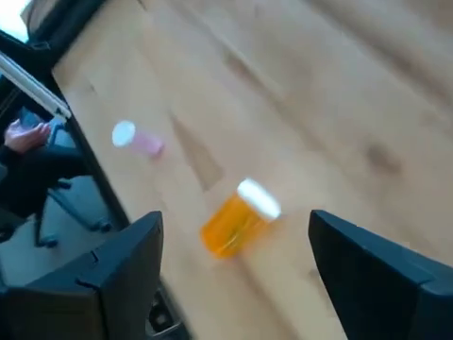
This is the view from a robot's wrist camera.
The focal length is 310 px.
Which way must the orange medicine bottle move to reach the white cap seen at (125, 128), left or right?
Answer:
Left
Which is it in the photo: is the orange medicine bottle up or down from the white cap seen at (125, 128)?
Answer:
Down
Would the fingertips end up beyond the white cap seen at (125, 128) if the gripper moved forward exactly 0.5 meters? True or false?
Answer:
True
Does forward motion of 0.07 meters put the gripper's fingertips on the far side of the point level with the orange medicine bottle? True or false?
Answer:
False
